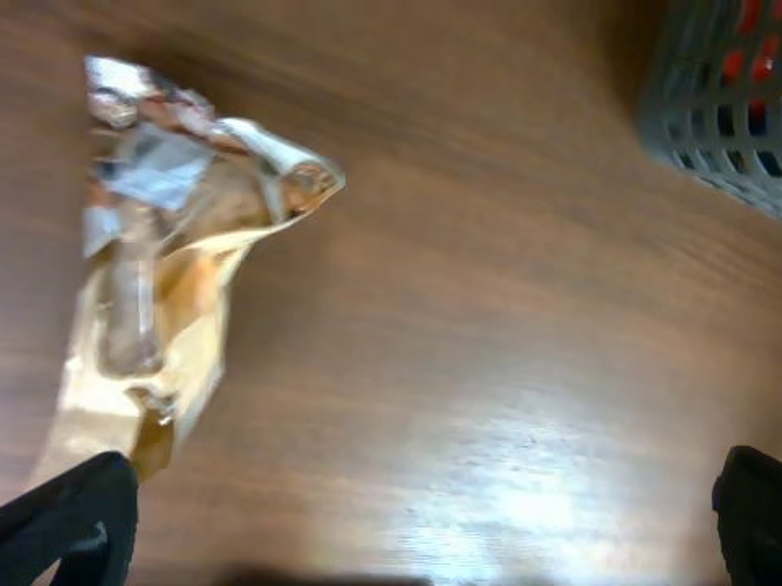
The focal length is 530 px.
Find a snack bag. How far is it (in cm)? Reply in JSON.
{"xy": [157, 293], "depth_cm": 26.3}
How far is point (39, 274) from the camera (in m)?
0.28
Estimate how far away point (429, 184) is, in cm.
35.0
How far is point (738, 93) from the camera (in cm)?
29.0
